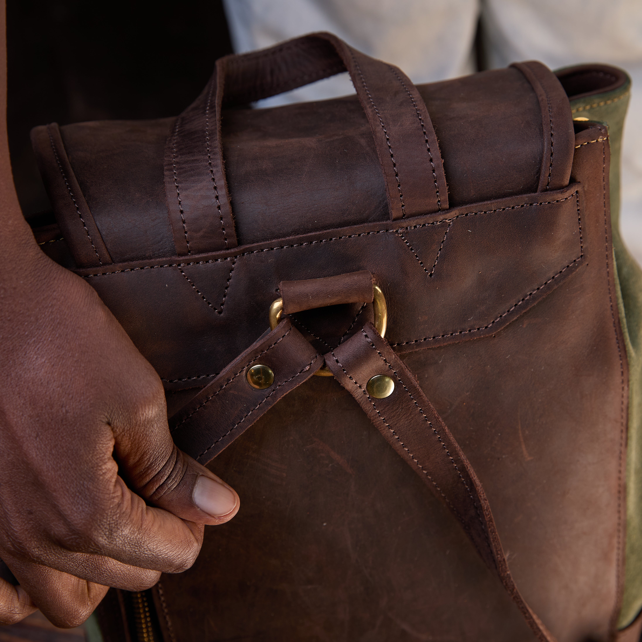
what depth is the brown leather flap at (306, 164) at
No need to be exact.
About 36 centimetres from the camera.
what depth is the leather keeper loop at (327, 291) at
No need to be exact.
About 34 centimetres from the camera.
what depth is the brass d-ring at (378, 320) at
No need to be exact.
About 35 centimetres from the camera.
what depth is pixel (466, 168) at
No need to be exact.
About 36 centimetres from the camera.
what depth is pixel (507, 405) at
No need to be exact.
About 39 centimetres from the camera.
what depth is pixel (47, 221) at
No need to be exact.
About 36 centimetres from the camera.
